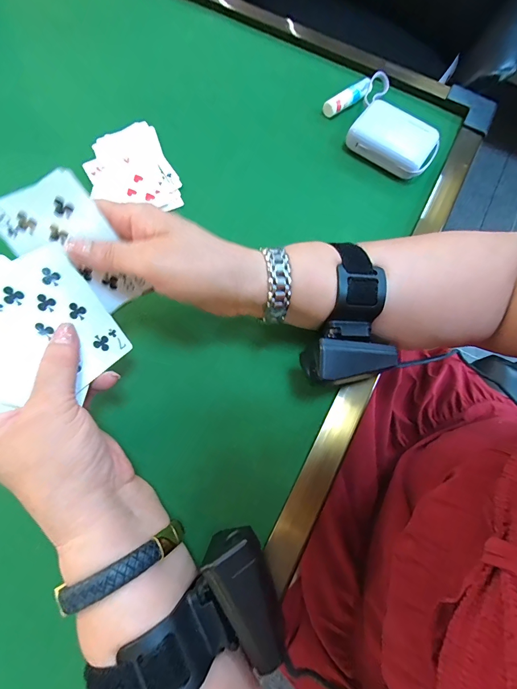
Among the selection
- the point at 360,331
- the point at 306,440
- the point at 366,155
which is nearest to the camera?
the point at 360,331

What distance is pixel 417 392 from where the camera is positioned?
41.5 cm

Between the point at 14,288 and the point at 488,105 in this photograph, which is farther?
the point at 488,105

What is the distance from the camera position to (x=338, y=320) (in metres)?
0.25

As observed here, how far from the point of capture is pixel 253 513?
0.815 ft

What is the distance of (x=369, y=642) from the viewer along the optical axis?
0.33 m

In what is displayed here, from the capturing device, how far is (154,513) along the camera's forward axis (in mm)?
213

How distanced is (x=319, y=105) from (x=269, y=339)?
289 millimetres

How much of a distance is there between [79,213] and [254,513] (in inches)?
9.39

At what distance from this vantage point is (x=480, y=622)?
181mm

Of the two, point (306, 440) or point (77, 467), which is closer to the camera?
point (77, 467)

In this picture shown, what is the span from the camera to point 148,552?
0.604 ft

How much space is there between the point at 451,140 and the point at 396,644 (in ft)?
1.69

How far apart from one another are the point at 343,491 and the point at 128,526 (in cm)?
26.1

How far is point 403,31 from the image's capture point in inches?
30.80

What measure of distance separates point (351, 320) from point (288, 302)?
51 millimetres

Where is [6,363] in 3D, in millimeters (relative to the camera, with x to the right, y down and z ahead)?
(-148, 11, 197)

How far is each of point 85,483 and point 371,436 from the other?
31.4 centimetres

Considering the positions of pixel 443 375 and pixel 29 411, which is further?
pixel 443 375

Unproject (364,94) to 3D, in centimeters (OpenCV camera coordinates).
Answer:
(12.4, -29.1, 39.0)

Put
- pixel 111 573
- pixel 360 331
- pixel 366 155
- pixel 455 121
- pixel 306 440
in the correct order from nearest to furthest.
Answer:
pixel 111 573
pixel 360 331
pixel 306 440
pixel 366 155
pixel 455 121

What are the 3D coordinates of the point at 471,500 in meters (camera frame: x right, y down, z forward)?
(0.170, 0.124, 0.266)

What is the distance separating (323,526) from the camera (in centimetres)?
36.1
